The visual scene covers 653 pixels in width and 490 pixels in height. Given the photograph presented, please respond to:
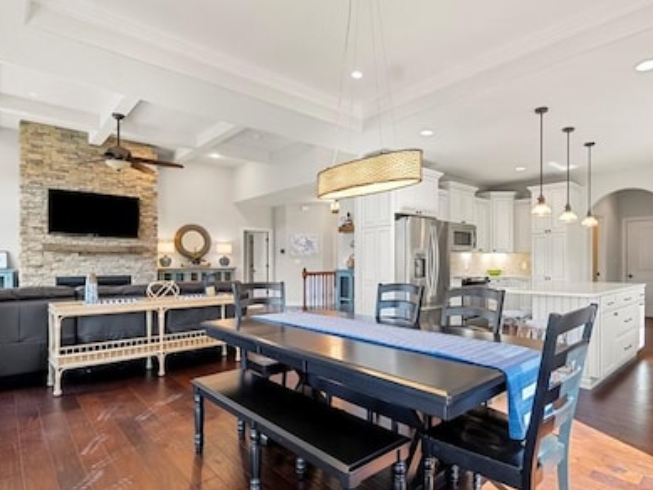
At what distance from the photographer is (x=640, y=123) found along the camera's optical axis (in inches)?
158

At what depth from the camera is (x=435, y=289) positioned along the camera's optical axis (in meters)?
5.58

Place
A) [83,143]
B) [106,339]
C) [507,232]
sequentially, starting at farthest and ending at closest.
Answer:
[83,143]
[507,232]
[106,339]

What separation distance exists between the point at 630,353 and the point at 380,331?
370 cm

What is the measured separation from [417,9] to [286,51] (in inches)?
47.0

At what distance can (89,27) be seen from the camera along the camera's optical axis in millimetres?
3263

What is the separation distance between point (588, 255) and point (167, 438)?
260 inches

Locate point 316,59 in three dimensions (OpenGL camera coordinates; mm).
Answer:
(-38, 1583, -3639)

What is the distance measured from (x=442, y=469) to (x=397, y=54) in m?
3.12

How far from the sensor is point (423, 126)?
448 cm

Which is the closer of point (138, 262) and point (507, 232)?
point (507, 232)

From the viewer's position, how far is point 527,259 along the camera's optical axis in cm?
719

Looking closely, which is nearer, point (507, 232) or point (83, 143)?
point (507, 232)

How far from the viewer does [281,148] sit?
8182mm

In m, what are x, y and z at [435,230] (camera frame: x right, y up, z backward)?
(1.59, 0.19, -5.58)

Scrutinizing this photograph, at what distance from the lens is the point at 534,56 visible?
3.01m

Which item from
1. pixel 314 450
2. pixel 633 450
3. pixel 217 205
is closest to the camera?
pixel 314 450

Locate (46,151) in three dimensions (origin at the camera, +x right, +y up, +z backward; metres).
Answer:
(-4.70, 1.57, -8.05)

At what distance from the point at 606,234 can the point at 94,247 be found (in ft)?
32.3

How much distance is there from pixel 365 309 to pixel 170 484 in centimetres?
356

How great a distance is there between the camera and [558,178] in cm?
664

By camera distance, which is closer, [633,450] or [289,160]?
[633,450]

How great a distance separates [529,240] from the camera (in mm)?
6889
